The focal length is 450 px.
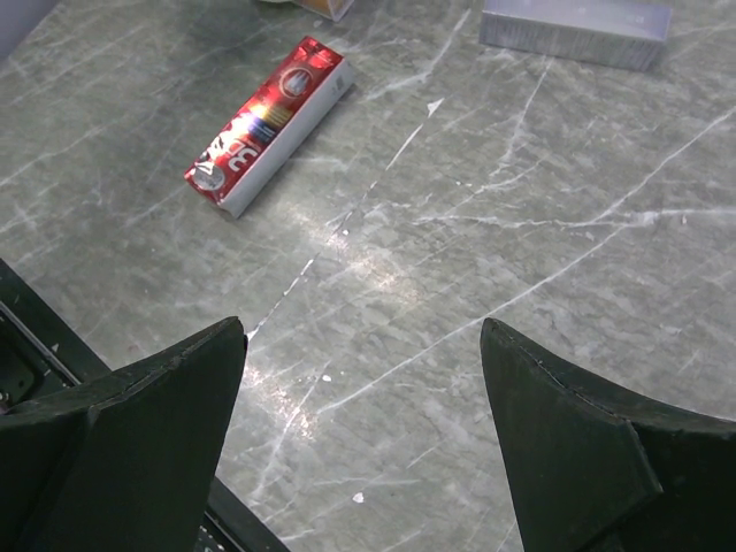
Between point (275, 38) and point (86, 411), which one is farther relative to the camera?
point (275, 38)

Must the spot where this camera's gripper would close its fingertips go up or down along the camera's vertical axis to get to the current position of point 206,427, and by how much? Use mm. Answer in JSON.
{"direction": "down", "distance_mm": 21}

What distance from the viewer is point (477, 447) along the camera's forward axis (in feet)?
1.274

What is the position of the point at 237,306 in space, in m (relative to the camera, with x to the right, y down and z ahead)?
(-0.138, 0.033, 0.450)

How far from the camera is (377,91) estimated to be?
1.592 ft

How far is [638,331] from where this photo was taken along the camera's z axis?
0.392m

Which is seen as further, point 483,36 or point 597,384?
point 483,36

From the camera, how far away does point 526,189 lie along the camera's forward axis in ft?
1.432

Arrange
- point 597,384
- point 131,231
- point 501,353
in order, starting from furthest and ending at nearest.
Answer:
1. point 131,231
2. point 501,353
3. point 597,384

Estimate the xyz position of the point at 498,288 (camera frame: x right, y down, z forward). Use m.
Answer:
(0.113, 0.013, 0.418)

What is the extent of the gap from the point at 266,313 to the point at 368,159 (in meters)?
0.188

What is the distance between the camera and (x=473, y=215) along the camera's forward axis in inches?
17.23

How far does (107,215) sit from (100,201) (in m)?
0.021

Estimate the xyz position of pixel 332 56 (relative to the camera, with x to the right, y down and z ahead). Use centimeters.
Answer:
(-4.4, -21.8, 45.3)

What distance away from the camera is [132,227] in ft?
1.606

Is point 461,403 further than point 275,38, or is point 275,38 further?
point 275,38

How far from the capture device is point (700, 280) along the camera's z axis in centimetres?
39.5

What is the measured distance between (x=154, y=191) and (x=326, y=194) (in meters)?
0.196

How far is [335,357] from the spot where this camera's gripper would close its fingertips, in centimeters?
28.3

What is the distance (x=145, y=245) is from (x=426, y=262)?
0.299 m

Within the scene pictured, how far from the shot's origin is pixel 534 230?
0.426 m

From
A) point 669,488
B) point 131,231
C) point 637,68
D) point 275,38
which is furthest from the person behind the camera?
point 275,38

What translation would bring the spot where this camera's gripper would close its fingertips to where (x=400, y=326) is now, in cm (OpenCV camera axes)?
(2.8, 3.0, 27.3)

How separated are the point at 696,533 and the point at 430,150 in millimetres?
437

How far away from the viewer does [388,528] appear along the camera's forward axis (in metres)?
0.383

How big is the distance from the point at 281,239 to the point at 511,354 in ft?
1.231

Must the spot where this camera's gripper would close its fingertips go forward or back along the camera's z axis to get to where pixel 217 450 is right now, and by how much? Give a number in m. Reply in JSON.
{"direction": "back", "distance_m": 0.024}
